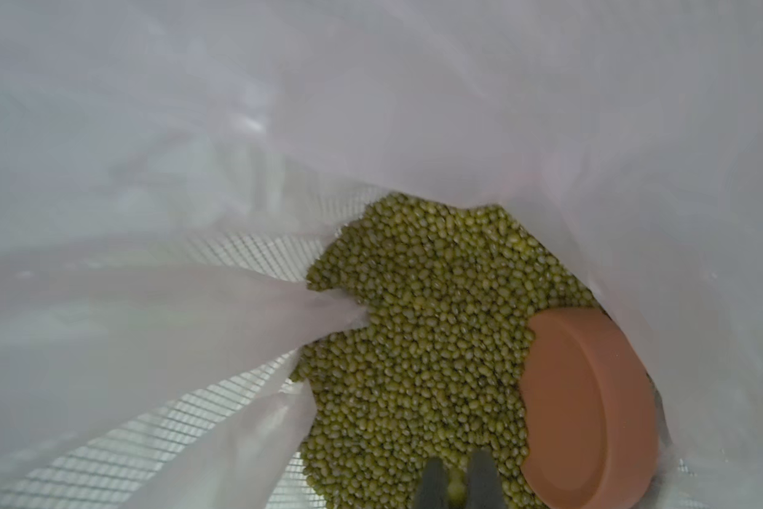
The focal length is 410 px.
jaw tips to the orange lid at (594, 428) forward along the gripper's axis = 5.3 cm
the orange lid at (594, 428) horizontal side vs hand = Right
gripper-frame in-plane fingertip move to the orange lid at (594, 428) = Right by 6.1 cm; down by 4.7 cm
